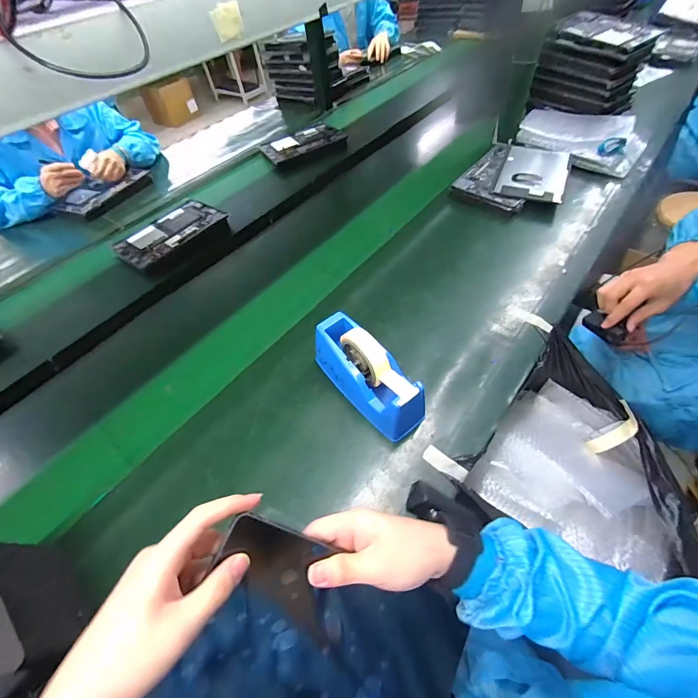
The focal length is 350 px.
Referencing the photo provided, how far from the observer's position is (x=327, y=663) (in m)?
0.386

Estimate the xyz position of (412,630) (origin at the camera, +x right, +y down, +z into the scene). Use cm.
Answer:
(7.0, 31.2, 38.4)

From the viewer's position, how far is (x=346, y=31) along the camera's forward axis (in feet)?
5.457

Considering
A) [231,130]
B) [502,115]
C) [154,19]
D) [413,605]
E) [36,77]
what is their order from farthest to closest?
[231,130], [502,115], [413,605], [154,19], [36,77]

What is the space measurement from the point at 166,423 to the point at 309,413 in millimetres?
236

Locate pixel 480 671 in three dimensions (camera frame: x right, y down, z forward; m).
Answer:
(0.166, 0.409, 0.439)

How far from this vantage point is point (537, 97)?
1098 millimetres

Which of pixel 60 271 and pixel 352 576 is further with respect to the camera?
pixel 60 271

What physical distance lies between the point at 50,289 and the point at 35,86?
29.13 inches

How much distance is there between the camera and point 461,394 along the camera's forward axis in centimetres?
55.9

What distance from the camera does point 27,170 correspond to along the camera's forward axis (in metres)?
1.004

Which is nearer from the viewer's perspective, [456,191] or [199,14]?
[199,14]

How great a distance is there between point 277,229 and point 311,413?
0.592 metres

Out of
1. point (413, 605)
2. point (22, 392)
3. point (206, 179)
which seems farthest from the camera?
point (206, 179)

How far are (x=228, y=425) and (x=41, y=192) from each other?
3.122 ft

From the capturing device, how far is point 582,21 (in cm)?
102.1

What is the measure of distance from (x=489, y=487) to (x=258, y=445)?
1.265 ft

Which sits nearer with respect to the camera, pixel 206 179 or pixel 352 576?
pixel 352 576

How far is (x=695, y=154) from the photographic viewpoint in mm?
1309

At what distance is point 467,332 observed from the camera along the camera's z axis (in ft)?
2.134

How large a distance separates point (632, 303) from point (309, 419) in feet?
1.778

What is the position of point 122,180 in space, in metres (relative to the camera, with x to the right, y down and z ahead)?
(-0.684, -0.508, 1.046)

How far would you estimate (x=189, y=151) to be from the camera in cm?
139.9
